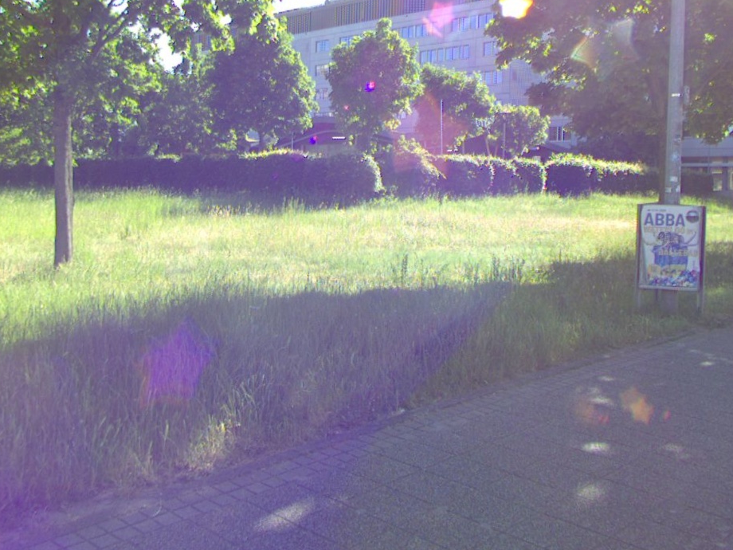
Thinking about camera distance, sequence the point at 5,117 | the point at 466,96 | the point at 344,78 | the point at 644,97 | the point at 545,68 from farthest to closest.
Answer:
the point at 466,96, the point at 344,78, the point at 5,117, the point at 545,68, the point at 644,97

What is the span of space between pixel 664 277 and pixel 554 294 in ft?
3.70

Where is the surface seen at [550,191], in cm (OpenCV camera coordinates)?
(897, -408, 4099)

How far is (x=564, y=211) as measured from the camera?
104 ft

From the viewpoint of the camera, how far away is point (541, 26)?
42.3 ft

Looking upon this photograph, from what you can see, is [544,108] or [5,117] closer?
[544,108]

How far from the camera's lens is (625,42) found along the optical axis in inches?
421

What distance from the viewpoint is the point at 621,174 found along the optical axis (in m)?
48.5

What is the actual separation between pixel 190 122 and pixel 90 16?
36151mm

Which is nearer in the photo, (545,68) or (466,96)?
(545,68)

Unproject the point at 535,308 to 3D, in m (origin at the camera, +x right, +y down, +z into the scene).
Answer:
(1.54, 0.28, 7.75)

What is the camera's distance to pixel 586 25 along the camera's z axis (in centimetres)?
1271

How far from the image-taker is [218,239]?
52.4 feet

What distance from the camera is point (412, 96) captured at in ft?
118

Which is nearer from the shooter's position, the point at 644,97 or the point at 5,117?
the point at 644,97

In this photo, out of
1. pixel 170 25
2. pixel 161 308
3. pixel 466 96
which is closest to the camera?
pixel 161 308

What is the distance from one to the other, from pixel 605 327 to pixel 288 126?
35.7 meters

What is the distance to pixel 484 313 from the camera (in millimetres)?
6669

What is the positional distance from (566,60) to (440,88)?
27.2 meters

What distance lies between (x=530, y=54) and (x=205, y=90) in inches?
1328

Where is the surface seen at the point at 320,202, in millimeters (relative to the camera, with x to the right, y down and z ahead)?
(-1817, -2752, 30941)

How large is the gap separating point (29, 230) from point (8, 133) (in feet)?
64.7

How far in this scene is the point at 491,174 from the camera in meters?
37.4
